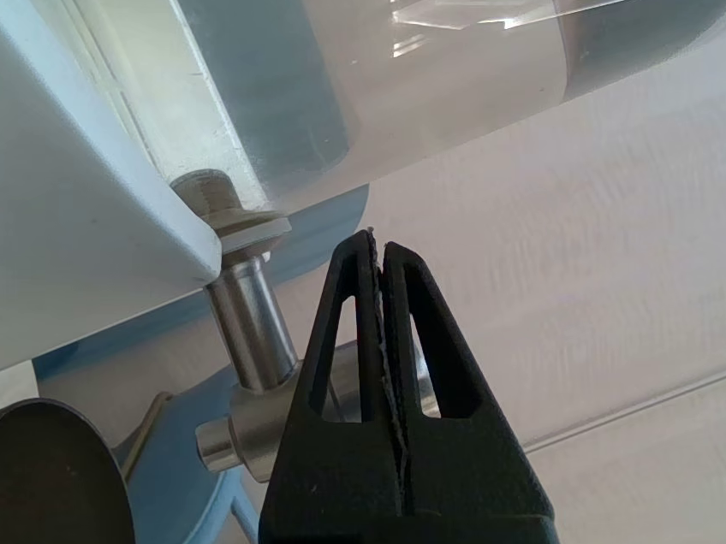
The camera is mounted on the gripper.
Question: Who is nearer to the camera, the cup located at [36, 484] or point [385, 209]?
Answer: the cup located at [36, 484]

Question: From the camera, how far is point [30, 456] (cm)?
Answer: around 16.5 cm

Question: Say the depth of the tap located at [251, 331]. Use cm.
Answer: around 13.9 cm

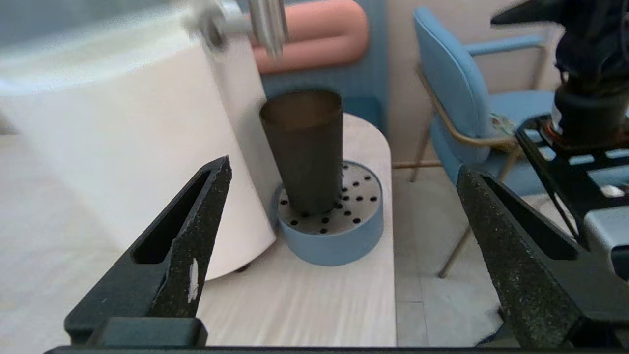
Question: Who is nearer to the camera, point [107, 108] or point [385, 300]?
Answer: point [107, 108]

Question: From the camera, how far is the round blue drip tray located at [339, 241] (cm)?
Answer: around 33.4 cm

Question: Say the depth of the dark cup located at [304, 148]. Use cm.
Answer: around 29.3 cm

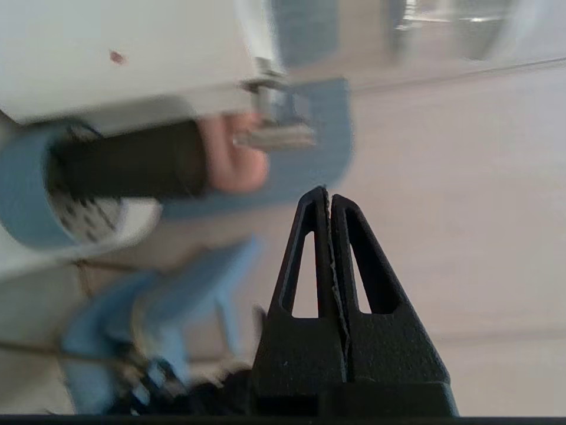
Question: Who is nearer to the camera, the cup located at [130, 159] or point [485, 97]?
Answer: the cup located at [130, 159]

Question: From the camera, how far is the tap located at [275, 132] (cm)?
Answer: around 35.3 cm

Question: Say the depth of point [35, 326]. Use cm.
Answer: around 130.6 cm

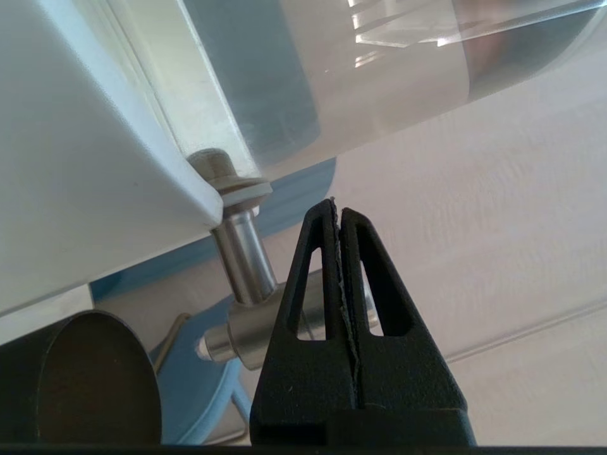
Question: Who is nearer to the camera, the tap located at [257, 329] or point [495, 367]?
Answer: the tap located at [257, 329]

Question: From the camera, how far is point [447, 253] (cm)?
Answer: around 110.7 cm

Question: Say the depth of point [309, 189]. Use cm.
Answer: around 106.0 cm

